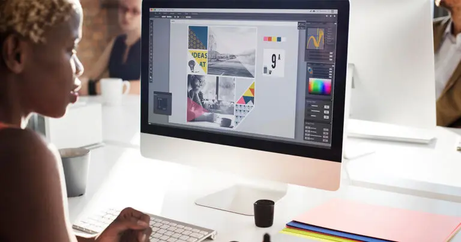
(1) What's the camera's distance to the monitor screen located at (x=244, y=73)? Use meters. Tell me briefly.
Solution: I'd estimate 1.99 meters.
(2) camera to the white coffee mug located at (x=113, y=90) distance pls
Use meters. Tell me briefly.
Solution: 3.19 meters, roughly.
(3) Does the monitor stand located at (x=242, y=197) sit beyond the 4.6 meters mark from the camera?
Solution: No.
(4) I'm trying to figure out how much farther back the black top located at (x=130, y=62) is than the black mug located at (x=264, y=213). Any idea? Use meters. Tell me briefly.
Solution: Looks like 2.74 meters.
(5) Let me know the depth of pixel (x=268, y=169). Use meters. Tell me briefly.
Solution: Looks like 1.99 meters.
(6) Depth reading at pixel (x=179, y=102)? Use meters. Tell me briefly.
Solution: Approximately 2.10 meters.
(7) Estimate depth: pixel (x=14, y=74). Use meters. Tell me briefly.
Solution: Estimated at 1.37 meters.
